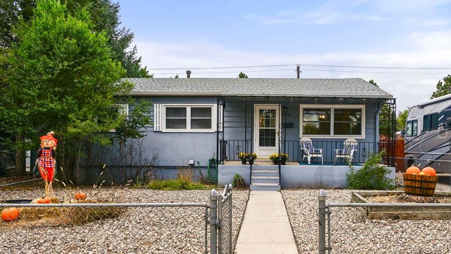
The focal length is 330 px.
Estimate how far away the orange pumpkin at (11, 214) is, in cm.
600.8
